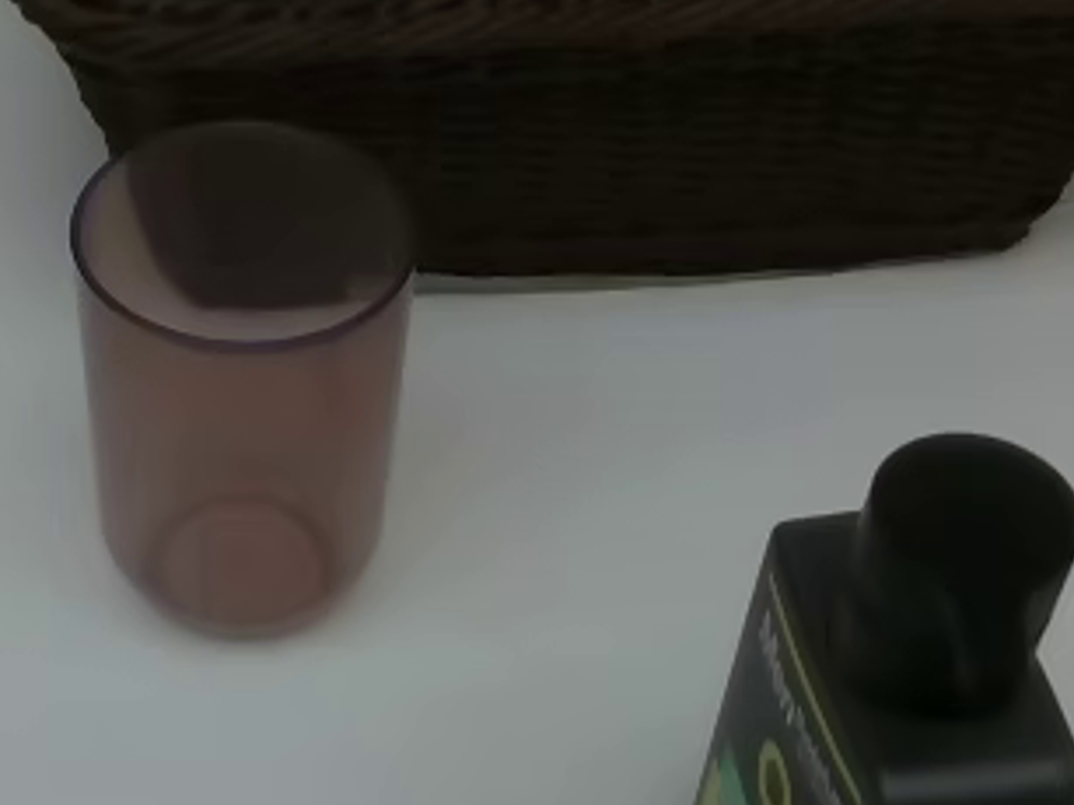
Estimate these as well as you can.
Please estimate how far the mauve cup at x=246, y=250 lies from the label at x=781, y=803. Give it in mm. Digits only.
158
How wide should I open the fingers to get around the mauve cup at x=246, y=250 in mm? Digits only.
62
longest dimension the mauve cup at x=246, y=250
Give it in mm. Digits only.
109
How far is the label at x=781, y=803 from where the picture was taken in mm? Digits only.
373
